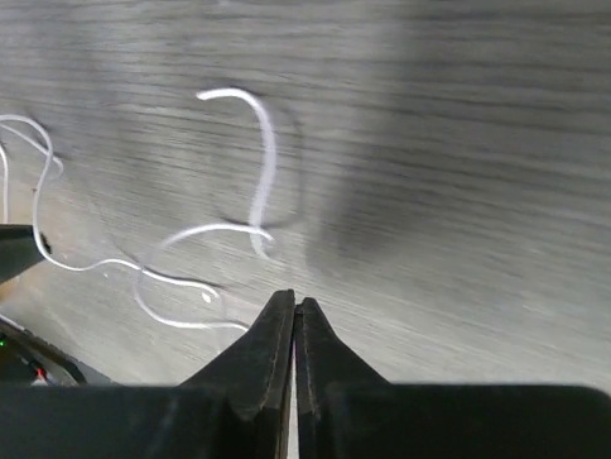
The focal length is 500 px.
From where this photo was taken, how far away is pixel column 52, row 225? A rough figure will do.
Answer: Approximately 26cm.
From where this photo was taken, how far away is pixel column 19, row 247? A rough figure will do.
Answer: Approximately 19cm.
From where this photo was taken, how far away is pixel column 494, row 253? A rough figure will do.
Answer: Approximately 12cm.
